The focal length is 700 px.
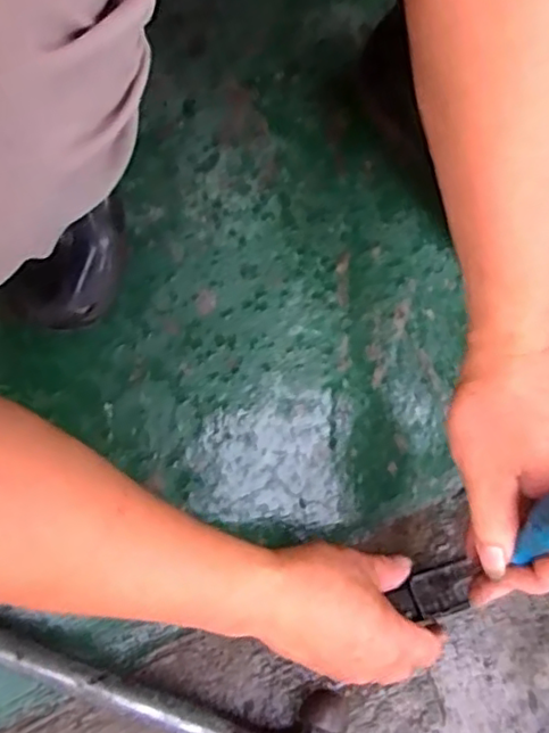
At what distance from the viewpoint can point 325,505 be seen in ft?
1.745

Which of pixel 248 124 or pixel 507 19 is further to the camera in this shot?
pixel 248 124

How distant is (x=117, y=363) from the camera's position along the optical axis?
534 millimetres

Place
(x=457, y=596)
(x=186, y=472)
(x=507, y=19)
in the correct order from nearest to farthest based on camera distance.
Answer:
(x=507, y=19) < (x=457, y=596) < (x=186, y=472)

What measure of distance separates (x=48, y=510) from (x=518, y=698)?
1.237 feet

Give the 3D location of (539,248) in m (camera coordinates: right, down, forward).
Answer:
(0.126, -0.056, 0.343)

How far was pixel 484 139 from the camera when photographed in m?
0.327

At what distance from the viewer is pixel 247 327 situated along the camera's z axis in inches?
21.61

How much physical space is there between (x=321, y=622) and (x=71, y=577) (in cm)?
15.0

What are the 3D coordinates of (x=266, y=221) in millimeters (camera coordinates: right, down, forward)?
(-7, -116, 568)

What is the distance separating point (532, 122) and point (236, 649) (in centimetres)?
39.4

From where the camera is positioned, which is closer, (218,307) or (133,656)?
(133,656)

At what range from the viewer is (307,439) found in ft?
1.763

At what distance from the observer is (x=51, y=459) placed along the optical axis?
1.039 ft

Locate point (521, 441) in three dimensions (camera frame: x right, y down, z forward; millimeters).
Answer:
(120, 37, 343)

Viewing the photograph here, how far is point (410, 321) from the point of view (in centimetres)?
56.1

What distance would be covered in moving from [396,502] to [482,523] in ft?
0.611

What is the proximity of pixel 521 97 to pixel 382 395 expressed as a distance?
0.277 m

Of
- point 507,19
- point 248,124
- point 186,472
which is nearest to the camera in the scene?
point 507,19

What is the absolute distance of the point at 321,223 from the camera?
0.571 meters

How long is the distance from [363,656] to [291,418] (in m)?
0.197

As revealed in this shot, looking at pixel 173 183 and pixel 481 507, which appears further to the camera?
pixel 173 183

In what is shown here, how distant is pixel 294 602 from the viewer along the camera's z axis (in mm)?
383
